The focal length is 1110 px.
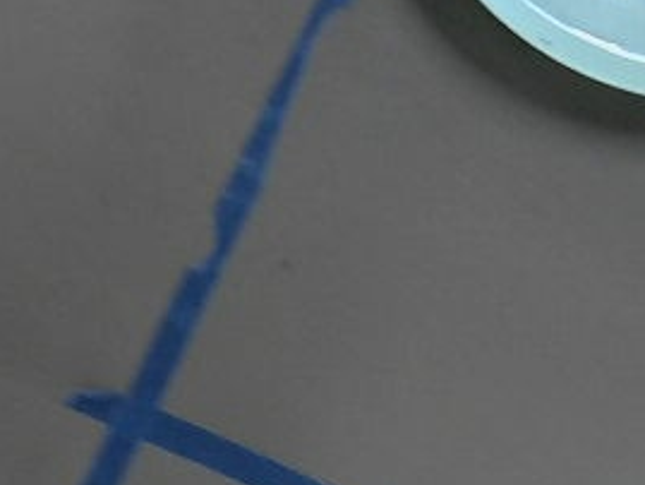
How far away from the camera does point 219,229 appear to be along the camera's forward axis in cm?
31.9

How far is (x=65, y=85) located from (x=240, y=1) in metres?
0.056

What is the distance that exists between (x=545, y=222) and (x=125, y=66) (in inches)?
5.08

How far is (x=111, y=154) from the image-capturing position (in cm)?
32.0

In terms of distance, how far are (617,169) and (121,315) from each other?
14.9 cm

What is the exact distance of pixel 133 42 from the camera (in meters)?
0.321

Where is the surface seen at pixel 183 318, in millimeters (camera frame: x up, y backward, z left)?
(-22, -318, 40)

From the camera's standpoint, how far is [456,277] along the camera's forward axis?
0.318m

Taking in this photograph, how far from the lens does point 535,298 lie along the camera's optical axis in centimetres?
31.8

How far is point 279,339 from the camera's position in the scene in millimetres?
318

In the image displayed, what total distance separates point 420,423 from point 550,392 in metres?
0.038

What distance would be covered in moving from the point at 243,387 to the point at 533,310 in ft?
0.282

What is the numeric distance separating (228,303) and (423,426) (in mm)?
66

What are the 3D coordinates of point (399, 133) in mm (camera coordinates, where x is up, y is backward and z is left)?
(32, -320, -22)

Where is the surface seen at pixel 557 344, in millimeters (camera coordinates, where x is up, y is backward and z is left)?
(-29, -317, -68)

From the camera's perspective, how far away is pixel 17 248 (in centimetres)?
31.9

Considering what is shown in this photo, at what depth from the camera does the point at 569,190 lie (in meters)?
0.319

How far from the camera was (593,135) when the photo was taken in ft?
1.050
